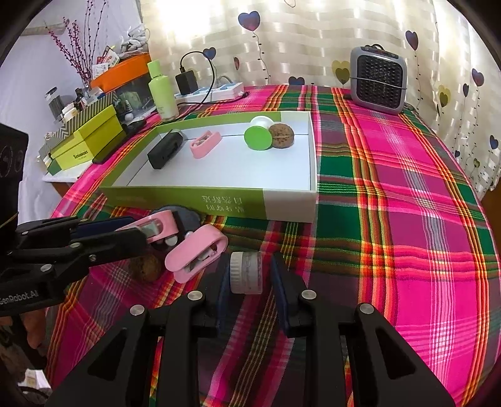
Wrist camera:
- How wide do my fingers need to spread to hold the pink clip at (195,252)?
- Approx. 25 mm
- Do you think the small grey heater at (378,71) or the pink clip at (195,252) is closer to the camera?
- The pink clip
- i need the depth for the pink case at (164,219)
- Approx. 128 mm
